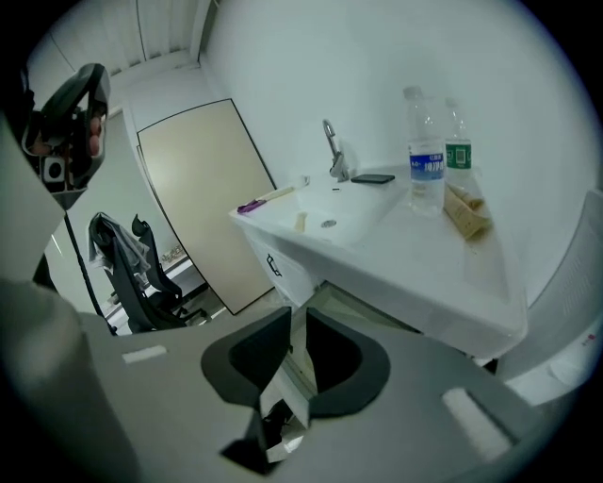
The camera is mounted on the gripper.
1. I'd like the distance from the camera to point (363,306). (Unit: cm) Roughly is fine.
~32 centimeters
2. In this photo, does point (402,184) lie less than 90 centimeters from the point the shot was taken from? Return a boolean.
True
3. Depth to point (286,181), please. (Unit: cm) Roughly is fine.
~105 centimeters
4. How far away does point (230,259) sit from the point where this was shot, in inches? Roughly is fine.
~45 inches
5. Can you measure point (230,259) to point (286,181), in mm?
~800 millimeters
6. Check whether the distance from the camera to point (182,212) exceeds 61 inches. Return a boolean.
False
